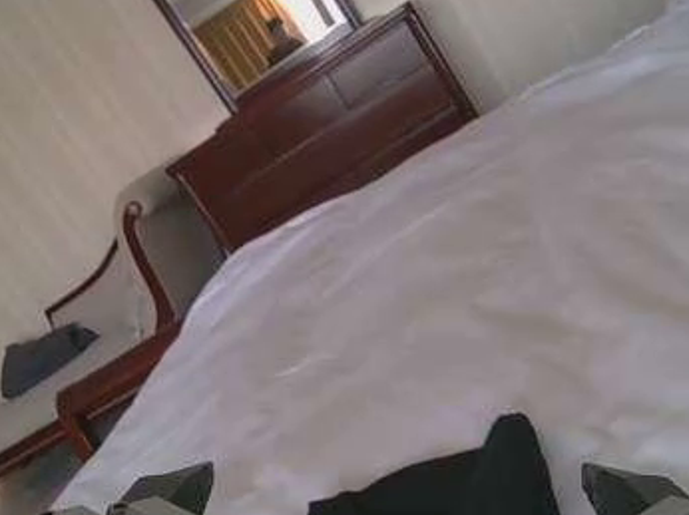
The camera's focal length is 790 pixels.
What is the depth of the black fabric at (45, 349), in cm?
369.2
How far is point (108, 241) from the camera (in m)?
3.737
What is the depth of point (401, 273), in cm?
87.8
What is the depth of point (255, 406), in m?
0.780
